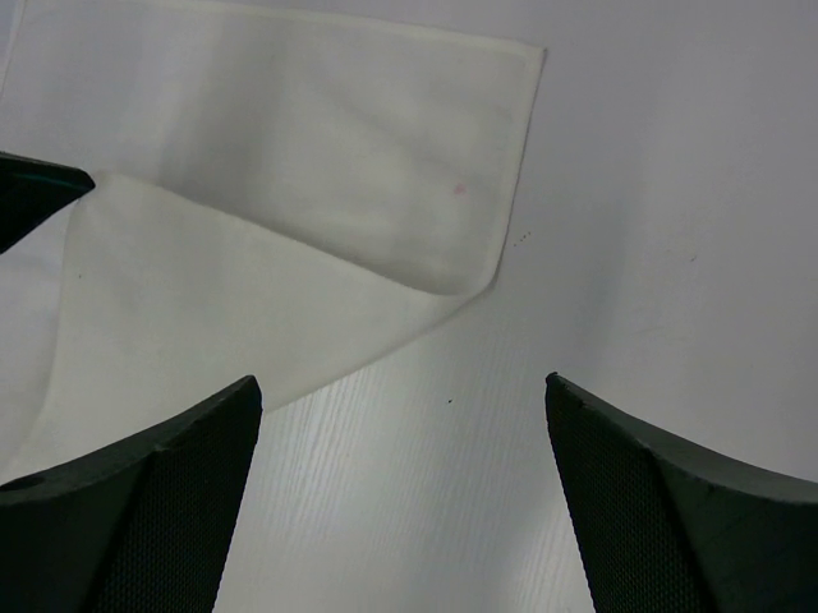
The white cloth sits 0.37 m from the camera.
